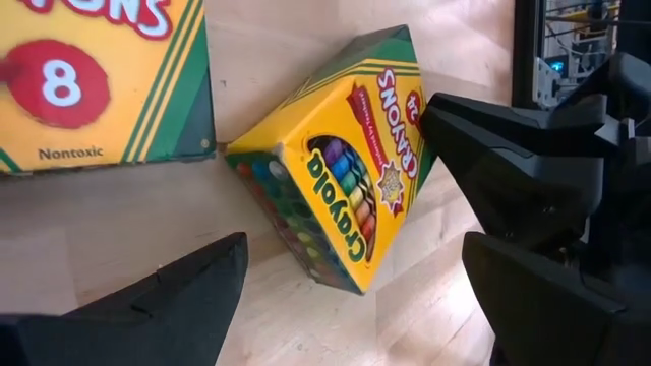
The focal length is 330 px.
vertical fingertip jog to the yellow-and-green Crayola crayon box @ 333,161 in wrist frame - 2.4 cm up
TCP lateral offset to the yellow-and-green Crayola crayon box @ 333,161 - 0.8 cm left
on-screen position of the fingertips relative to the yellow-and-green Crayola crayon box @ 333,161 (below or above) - below
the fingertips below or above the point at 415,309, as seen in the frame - above
